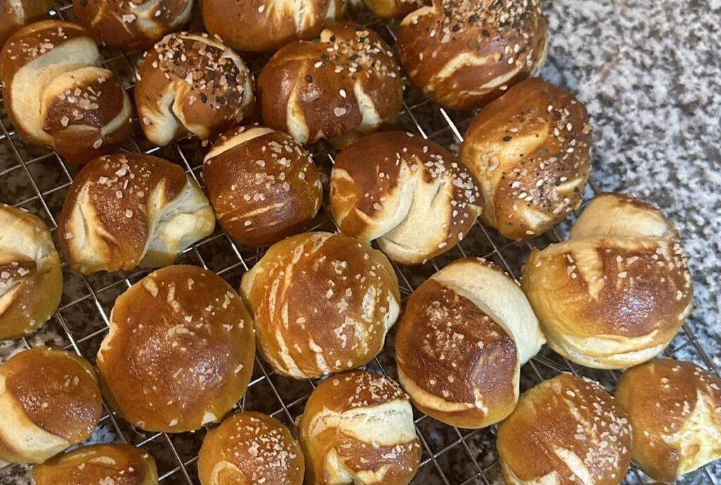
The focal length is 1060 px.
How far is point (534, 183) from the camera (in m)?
0.47
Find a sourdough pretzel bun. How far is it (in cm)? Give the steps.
Position in the image: (611, 284)
Edge pixels: (572, 360), (652, 207)
Span in the image = √((652 - 572)² + (360 - 207)²) = 173 px
True span ≈ 7.6 cm
Depth = focal length · true span / span in the image = 1060 · 7.6 / 173 = 46.6 cm
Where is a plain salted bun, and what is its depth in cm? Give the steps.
Position in the image: (466, 344)
Edge pixels: (453, 425), (480, 260)
Span in the image = √((480 - 453)² + (425 - 260)²) = 167 px
True span ≈ 7.2 cm
Depth = focal length · true span / span in the image = 1060 · 7.2 / 167 = 45.7 cm
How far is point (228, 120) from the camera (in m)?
0.47
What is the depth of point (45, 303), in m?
0.44
